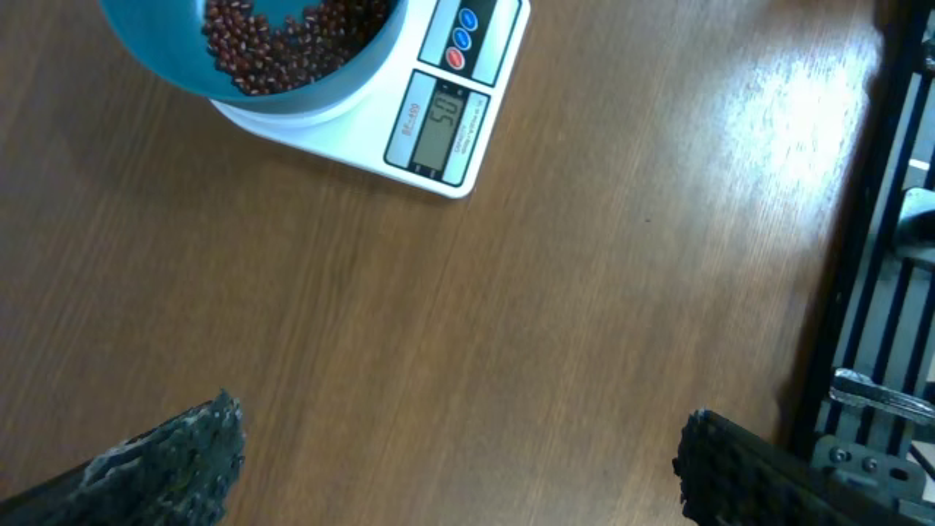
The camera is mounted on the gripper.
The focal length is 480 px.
What lateral offset do the fingertips have to make up to be aligned with the scale seen at (406, 129)? left: 1.6 inches
how far in front of the tool tip is the scale seen at (406, 129), along the approach 10.1 inches
teleop check: sideways distance from claw to the bowl seen at (157, 24)? left: 7.1 inches
In the robot's wrist image, does the tool tip move up or down to aim at the scale seen at (406, 129)? up
